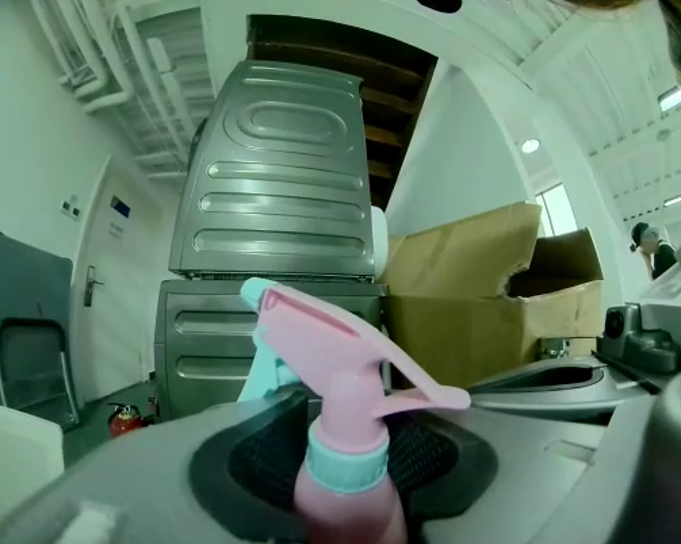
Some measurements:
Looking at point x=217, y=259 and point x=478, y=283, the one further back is point x=217, y=259.
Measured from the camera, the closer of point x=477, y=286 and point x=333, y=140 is point x=477, y=286.
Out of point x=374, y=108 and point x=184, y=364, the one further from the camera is point x=374, y=108.
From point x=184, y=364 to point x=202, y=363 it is 3.9 centimeters.
